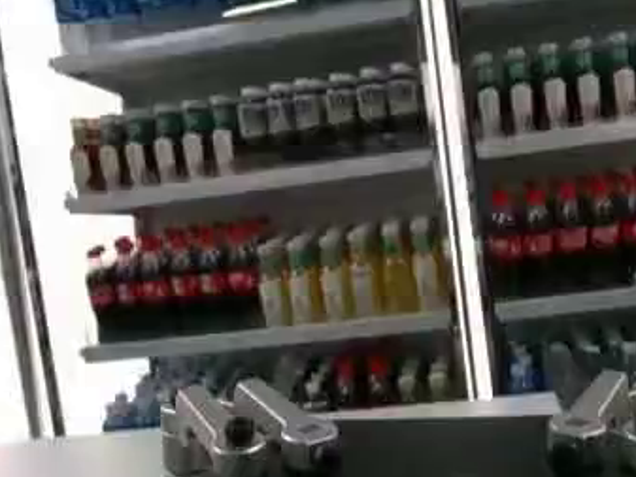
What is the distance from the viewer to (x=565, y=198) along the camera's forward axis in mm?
1304

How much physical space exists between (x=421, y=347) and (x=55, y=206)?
1.448 meters

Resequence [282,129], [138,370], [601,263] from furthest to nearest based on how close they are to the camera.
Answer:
[138,370] > [282,129] > [601,263]

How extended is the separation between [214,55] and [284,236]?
465mm

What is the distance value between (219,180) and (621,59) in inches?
37.07

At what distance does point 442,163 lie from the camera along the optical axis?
120.8cm

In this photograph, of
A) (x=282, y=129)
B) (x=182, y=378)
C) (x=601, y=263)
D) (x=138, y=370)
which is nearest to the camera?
(x=601, y=263)

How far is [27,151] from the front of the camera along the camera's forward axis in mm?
2326

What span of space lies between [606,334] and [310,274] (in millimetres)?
699

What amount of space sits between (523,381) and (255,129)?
831mm

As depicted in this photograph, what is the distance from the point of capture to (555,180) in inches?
56.86

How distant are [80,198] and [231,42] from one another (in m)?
0.520

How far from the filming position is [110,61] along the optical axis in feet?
5.130

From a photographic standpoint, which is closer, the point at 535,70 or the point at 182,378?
the point at 535,70

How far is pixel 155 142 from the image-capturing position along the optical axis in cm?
154.1

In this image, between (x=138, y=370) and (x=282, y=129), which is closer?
(x=282, y=129)

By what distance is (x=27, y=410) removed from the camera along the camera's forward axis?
7.719 ft

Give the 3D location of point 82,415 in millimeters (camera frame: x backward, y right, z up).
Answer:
(-2346, -819, -625)

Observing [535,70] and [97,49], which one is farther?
[97,49]

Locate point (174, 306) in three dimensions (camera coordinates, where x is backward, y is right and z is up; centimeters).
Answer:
(-153.6, -32.9, -15.9)

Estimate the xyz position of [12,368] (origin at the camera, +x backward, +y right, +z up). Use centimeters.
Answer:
(-241.7, -108.1, -46.6)

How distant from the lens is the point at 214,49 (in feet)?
4.904

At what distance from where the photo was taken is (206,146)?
1.513 meters
